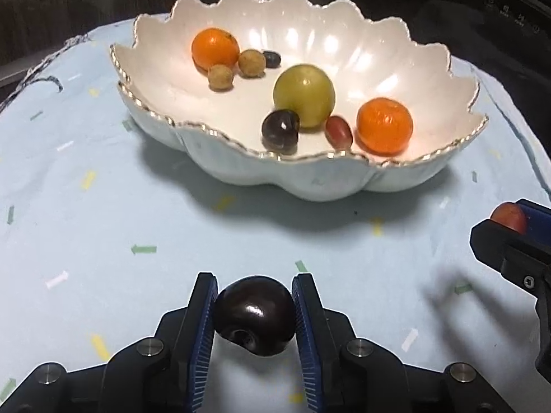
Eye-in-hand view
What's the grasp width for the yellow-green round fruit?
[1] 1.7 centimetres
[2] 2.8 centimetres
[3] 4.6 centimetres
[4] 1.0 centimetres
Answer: [3]
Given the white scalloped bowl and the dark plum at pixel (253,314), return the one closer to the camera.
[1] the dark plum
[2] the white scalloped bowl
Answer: [1]
